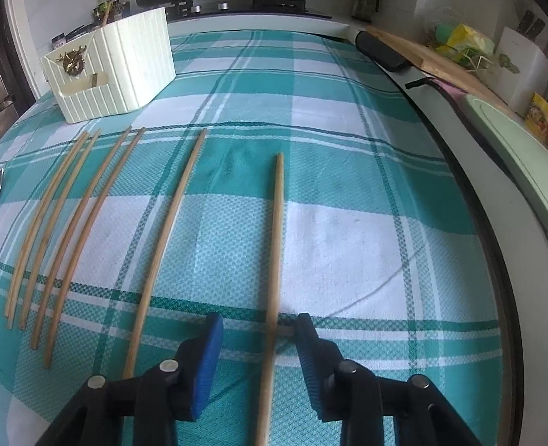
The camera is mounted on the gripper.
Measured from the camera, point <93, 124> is 9.6 inches away.
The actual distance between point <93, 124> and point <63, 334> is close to 10.6 inches.
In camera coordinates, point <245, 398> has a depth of 3.8 inches.
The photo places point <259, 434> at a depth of 3.3 inches.
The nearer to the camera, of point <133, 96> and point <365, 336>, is point <365, 336>.
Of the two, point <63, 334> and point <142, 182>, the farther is point <142, 182>.
